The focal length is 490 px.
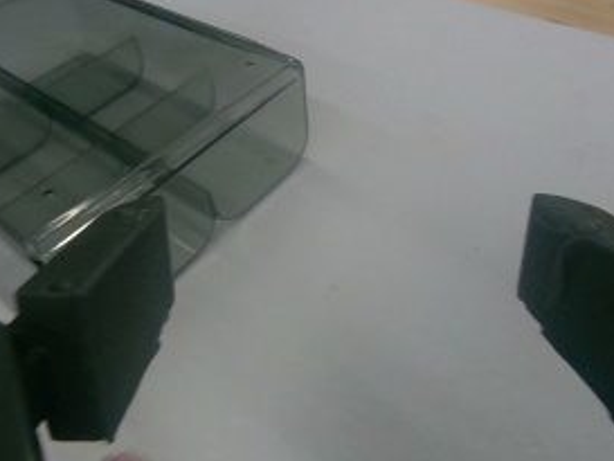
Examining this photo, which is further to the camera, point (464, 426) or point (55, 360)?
point (464, 426)

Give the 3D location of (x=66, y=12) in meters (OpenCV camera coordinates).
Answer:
(-0.137, -0.124, 0.278)

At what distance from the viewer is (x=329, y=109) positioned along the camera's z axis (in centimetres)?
25.8

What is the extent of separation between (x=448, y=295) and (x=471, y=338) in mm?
18

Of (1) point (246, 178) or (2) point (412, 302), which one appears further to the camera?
(1) point (246, 178)

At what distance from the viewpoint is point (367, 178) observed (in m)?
0.22

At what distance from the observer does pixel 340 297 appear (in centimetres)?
18.3

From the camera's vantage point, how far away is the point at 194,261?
0.651ft

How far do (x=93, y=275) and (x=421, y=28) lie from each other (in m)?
0.29

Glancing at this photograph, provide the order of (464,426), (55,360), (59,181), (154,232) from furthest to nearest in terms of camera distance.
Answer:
(59,181) → (464,426) → (154,232) → (55,360)

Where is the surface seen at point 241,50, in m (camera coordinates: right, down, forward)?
(-0.027, -0.076, 0.205)

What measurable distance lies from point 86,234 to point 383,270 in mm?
126

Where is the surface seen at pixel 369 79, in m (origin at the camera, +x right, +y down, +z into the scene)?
(0.035, -0.084, 0.273)

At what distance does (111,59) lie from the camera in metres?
0.28

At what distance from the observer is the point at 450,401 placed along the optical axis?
0.16m

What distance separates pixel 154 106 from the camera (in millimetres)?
258

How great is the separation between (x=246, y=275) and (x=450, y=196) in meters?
0.09

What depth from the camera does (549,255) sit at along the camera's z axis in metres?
0.09

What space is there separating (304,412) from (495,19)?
0.27 m

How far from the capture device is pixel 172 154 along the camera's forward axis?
16.9 cm

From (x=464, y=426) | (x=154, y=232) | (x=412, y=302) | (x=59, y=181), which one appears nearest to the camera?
(x=154, y=232)

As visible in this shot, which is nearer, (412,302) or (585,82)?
(412,302)

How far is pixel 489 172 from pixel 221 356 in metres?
0.14
